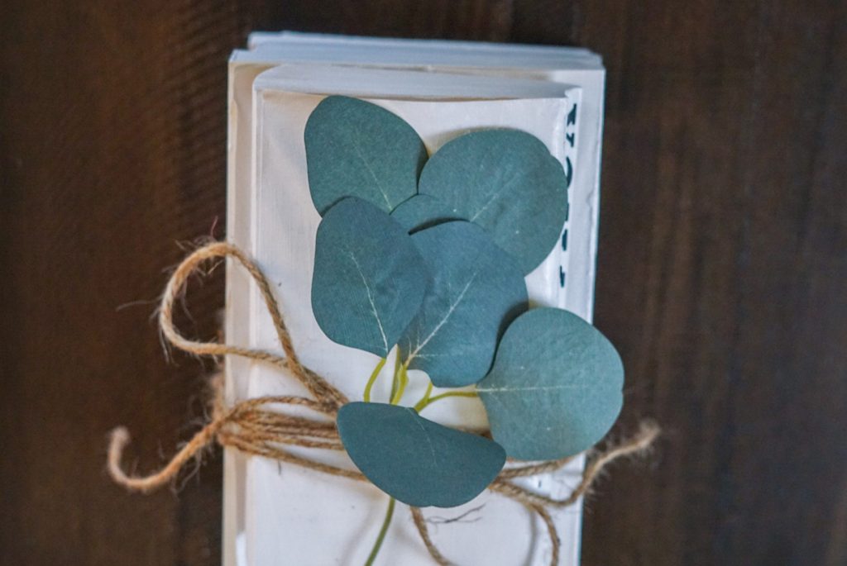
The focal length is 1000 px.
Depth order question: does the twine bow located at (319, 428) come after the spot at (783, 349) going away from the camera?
Nope
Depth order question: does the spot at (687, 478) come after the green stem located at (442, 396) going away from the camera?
Yep
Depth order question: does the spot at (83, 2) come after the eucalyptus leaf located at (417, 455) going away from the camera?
Yep
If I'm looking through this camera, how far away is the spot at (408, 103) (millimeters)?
363 millimeters
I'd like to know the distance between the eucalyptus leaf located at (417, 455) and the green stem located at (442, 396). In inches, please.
1.4 inches
